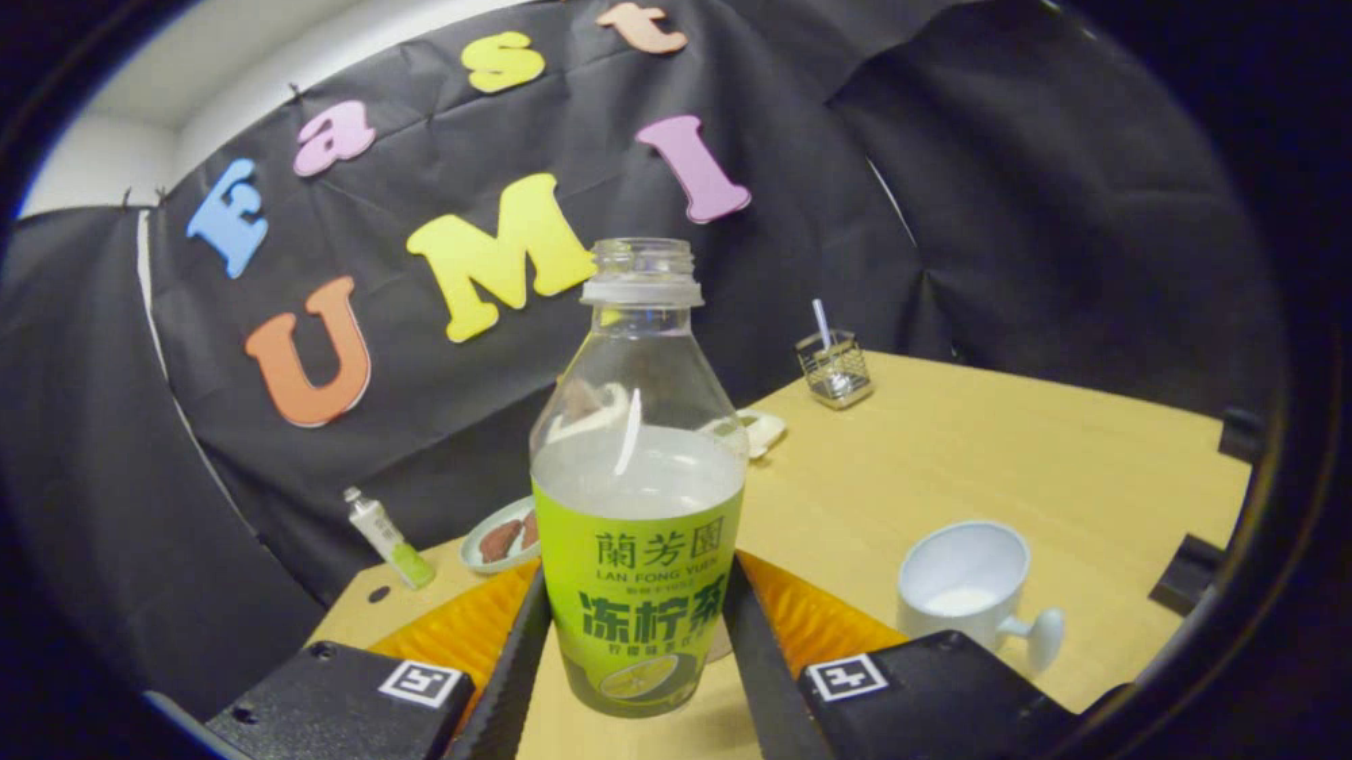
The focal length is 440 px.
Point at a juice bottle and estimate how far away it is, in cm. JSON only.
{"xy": [636, 433], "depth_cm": 10.3}
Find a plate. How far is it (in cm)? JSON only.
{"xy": [515, 510], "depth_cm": 71.9}
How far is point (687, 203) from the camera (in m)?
0.82
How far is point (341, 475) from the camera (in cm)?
73.4
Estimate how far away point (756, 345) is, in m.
0.87
